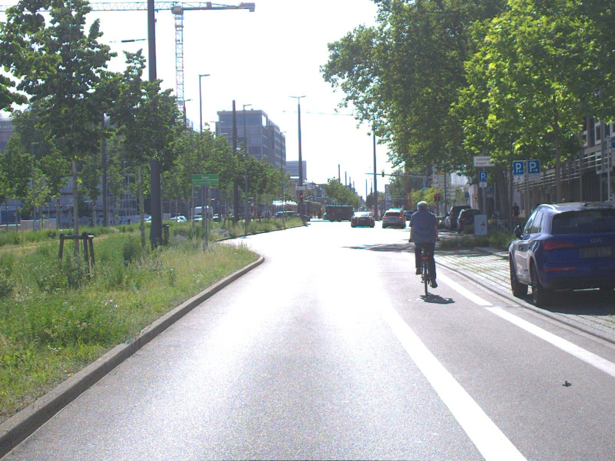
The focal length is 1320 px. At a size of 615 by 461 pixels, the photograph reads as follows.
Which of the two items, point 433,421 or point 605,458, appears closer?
point 605,458

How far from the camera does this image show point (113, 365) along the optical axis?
42.1ft

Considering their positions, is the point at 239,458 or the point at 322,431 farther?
the point at 322,431

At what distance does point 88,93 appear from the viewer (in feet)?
83.0

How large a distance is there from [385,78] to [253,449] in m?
61.6

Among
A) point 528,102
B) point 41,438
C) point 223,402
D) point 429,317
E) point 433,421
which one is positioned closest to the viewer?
point 41,438

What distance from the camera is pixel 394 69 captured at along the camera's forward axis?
69.2 m

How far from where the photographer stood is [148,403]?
434 inches

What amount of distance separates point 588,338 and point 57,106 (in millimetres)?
13458

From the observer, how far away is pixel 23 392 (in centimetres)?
1106

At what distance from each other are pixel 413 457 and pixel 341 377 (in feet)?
14.0

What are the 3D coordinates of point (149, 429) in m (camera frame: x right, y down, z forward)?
(-1.17, 1.47, 9.78)

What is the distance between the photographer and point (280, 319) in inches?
805

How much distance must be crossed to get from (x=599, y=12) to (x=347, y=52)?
48869 millimetres

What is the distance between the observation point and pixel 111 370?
41.0ft

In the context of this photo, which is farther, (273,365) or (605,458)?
(273,365)

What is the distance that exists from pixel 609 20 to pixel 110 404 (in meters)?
16.8

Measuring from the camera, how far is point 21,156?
242 ft

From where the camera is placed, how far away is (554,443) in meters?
9.09

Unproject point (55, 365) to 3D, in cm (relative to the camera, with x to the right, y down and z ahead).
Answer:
(-240, 128, 1254)

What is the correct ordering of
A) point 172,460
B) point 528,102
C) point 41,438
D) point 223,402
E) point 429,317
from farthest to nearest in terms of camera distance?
point 528,102, point 429,317, point 223,402, point 41,438, point 172,460

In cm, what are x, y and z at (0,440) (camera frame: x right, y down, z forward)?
(-202, 137, 864)

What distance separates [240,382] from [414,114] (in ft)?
187
